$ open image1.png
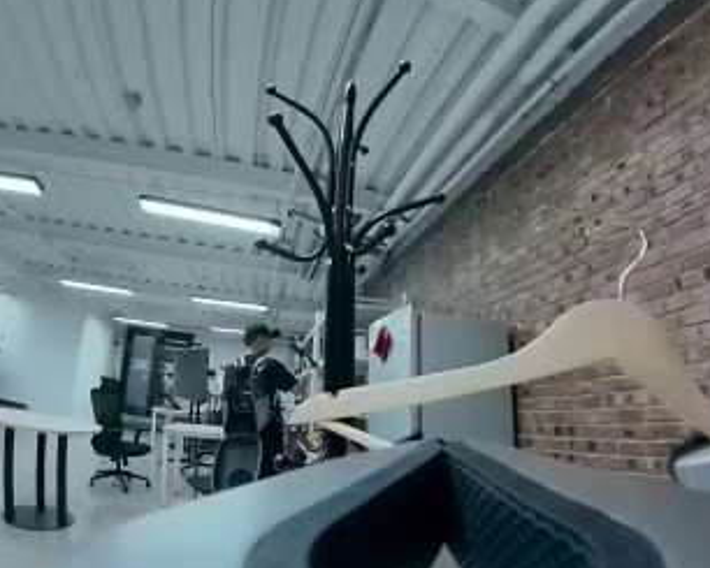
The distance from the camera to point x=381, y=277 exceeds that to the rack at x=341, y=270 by 3.28 m.
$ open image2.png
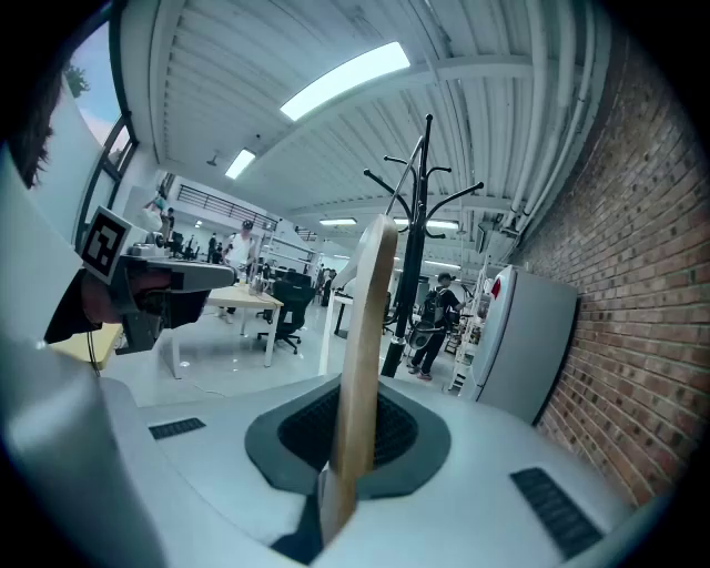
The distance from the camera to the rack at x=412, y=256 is 0.51 m.
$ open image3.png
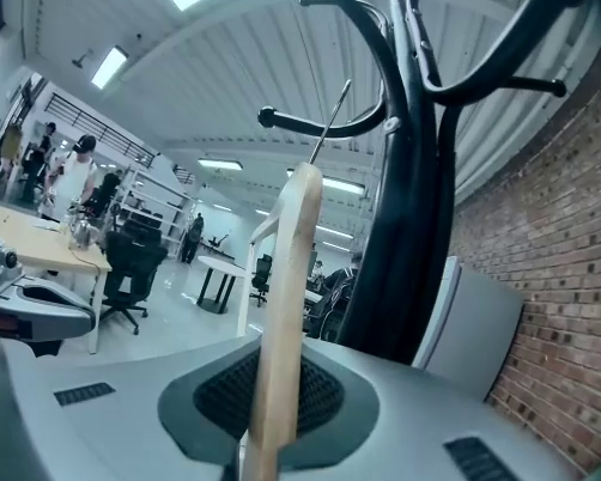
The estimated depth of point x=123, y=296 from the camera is 1.13 m.
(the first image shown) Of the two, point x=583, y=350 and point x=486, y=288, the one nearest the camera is point x=583, y=350.
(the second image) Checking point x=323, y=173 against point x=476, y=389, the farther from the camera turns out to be point x=323, y=173.
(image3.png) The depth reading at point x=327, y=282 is 2.30 m.
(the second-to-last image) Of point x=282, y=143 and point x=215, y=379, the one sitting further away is point x=282, y=143.
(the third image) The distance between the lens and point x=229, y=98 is 1.87 m.
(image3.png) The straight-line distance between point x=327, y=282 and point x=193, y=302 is 2.25 m.
